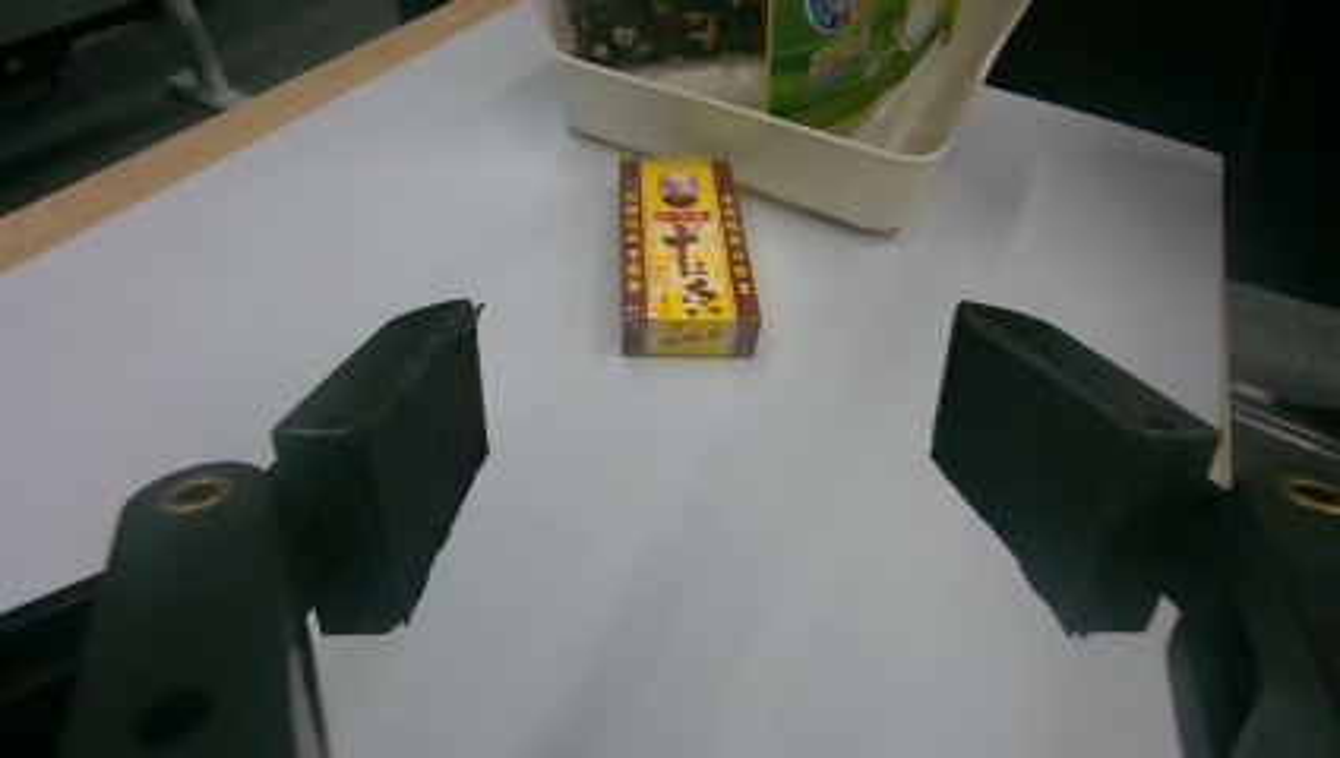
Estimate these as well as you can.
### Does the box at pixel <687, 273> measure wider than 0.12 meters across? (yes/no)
no

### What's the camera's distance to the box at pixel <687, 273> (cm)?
30.3 centimeters.

